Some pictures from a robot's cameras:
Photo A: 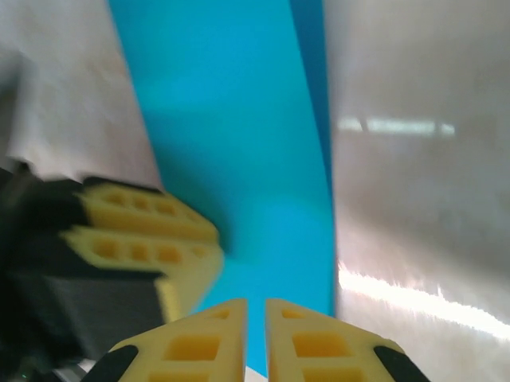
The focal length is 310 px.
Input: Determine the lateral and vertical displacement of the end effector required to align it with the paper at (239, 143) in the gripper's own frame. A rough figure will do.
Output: Left: 7 millimetres and up: 32 millimetres
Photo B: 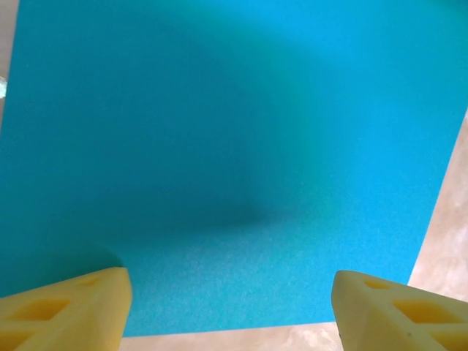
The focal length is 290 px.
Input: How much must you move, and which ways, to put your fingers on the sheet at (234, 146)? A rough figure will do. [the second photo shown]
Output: Right: 1 millimetre, up: 37 millimetres and forward: 26 millimetres
